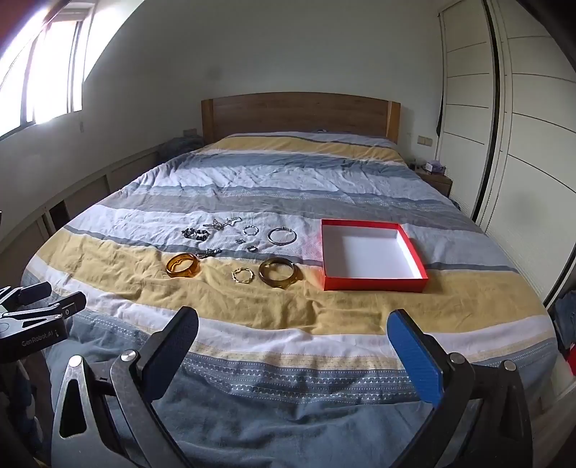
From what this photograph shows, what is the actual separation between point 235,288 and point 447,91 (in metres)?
2.431

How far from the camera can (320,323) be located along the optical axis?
0.338 meters

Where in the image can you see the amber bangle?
(183, 265)

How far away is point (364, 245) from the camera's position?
0.513 m

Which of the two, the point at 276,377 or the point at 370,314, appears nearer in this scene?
the point at 276,377

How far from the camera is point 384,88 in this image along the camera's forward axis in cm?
153.4

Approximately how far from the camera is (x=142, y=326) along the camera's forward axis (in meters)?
0.301

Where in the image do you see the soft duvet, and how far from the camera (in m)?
(324, 310), 0.360 m

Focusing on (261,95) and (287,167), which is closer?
(287,167)

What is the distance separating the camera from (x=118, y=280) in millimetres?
384

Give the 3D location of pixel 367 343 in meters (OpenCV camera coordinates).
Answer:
(0.110, 0.147, 0.296)

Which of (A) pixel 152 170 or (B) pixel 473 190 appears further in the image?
(B) pixel 473 190

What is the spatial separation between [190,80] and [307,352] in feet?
8.077

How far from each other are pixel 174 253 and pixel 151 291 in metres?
0.127

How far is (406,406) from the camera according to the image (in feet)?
0.637

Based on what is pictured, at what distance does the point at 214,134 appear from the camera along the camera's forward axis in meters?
1.887

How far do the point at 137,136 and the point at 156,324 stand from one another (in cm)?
196.9

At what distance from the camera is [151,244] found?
50.3 centimetres

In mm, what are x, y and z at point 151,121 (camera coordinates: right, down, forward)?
(-1356, -1185, 1548)
